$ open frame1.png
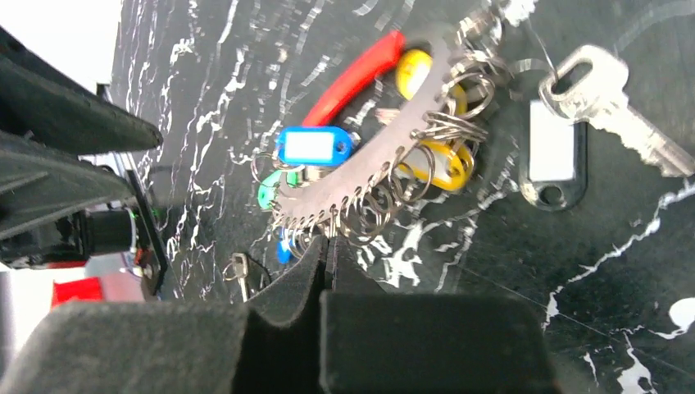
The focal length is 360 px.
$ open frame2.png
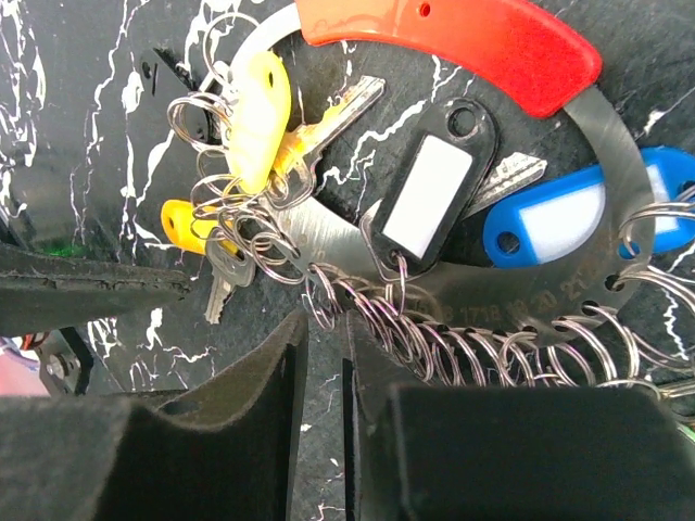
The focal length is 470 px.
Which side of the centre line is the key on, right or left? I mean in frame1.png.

right

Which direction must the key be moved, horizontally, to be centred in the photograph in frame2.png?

right

